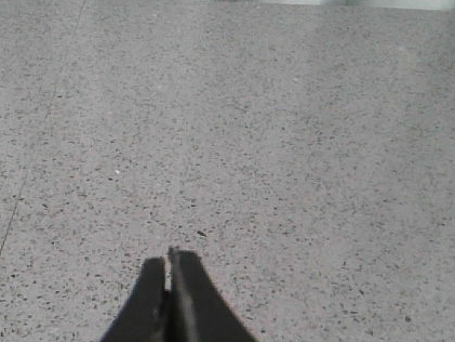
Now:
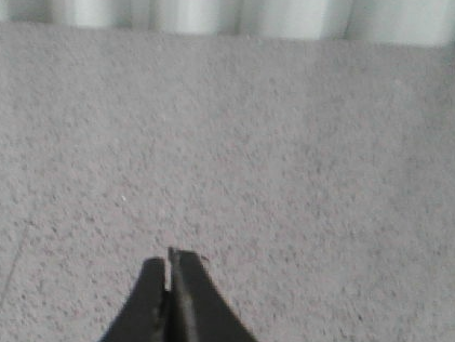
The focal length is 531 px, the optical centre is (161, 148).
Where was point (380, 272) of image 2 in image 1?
[383, 245]
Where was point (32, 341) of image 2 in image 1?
[23, 322]
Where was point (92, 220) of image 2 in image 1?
[84, 195]
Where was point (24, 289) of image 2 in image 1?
[14, 268]
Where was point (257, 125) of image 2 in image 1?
[256, 94]
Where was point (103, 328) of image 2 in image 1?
[96, 309]
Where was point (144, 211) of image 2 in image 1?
[138, 185]
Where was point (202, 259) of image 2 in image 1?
[198, 234]
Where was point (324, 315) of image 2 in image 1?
[325, 290]
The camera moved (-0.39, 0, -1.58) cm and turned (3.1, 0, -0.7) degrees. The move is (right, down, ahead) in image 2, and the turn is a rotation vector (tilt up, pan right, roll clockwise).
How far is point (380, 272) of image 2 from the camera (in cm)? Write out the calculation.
Match in image 1: (383, 245)
Lens distortion: small
Without the rotation = (383, 245) rotated by (-3.1, 0, 0.7) degrees = (384, 278)
Parallax in y = 278 - 272 = 6 px, too small to triangulate
Depth by eye ≈ 35.4 cm
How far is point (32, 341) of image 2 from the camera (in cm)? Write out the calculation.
Match in image 1: (23, 322)
Lens distortion: small
Without the rotation = (23, 322) rotated by (-3.1, 0, 0.7) degrees = (18, 353)
Parallax in x = 18 - 32 = -14 px
Pixels from centre = 18 - 161 = -143 px
Depth = (focal length × move right - pixels from centre × move ahead) / parallax = (531 × (-0.39) - (-143) × (-1.58)) / (-14) = (-207.09 - 225.94) / (-14) = -433.03 / (-14) = 30.9 cm
